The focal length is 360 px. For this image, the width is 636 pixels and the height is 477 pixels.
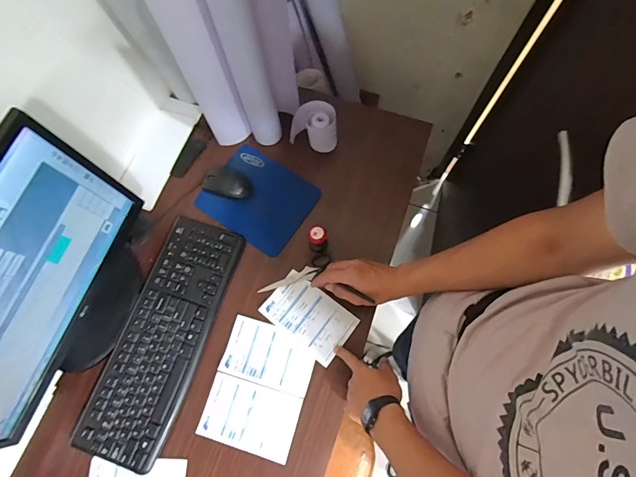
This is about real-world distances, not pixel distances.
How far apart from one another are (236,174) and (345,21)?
0.557m

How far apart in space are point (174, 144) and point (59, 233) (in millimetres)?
329

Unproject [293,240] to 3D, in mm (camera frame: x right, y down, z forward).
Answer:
(-49, 5, 729)

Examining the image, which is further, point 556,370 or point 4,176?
point 4,176

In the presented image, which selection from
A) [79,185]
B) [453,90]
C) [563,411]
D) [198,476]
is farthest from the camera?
[453,90]

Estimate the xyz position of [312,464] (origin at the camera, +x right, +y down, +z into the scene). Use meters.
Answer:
(-0.010, 0.391, 0.622)

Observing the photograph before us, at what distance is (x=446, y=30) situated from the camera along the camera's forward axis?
3.013 ft

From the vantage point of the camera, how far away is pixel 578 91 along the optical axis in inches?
42.81

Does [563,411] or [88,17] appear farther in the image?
[88,17]

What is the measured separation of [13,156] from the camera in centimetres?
44.0

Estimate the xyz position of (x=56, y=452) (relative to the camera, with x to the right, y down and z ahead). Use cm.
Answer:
(-51.2, 42.0, 70.7)

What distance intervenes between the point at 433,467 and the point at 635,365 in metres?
0.241

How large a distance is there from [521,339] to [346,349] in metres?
0.347

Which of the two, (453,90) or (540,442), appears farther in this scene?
(453,90)

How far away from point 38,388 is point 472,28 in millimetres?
1166

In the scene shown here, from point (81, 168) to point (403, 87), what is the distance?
932 mm

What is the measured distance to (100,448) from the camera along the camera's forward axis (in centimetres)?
61.6

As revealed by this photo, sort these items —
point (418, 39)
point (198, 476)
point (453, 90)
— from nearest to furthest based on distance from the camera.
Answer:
point (198, 476)
point (418, 39)
point (453, 90)

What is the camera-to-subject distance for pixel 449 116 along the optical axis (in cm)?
121.1

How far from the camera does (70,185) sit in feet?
1.722

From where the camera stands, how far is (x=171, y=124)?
31.19 inches

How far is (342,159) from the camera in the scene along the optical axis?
800mm

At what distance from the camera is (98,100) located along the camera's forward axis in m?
0.691
